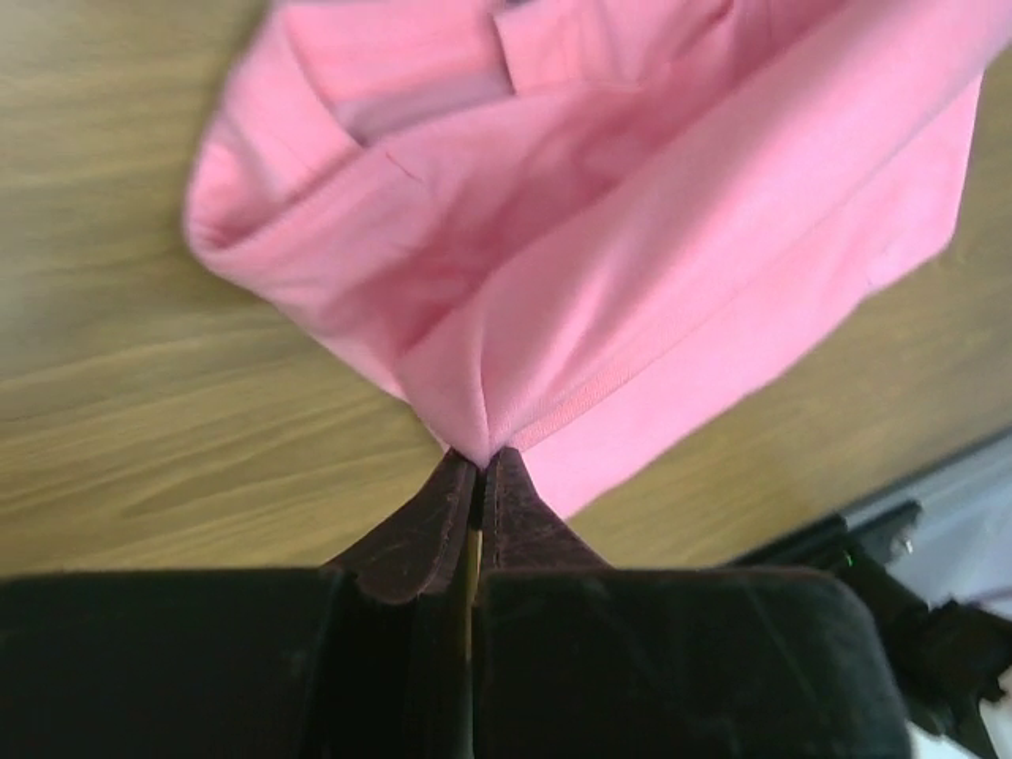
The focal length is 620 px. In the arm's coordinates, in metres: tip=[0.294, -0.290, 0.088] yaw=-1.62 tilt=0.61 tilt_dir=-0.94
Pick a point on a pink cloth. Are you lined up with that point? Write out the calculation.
Pink cloth: at (571, 222)
Where the gripper would land if lowered vertically: (405, 362)
Error right in the image ≈ 0.055 m
Error up in the image ≈ 0.038 m
Image right, in the arm's axes = (cos(yaw), sin(yaw)) = (cos(-1.62), sin(-1.62)) = (-0.049, -0.999)
Image up, in the arm's axes = (-sin(yaw), cos(yaw)) = (0.999, -0.049)
Move = error right * image right + error up * image up = 0.055 * (-0.049, -0.999) + 0.038 * (0.999, -0.049) = (0.035, -0.057) m
New position = tip + move = (0.294, -0.290) + (0.035, -0.057) = (0.329, -0.347) m
Length of the move = sqrt(0.035^2 + (-0.057)^2) = 0.067 m
Lined up (within 0.02 m)? 0.067 >= 0.02, so no
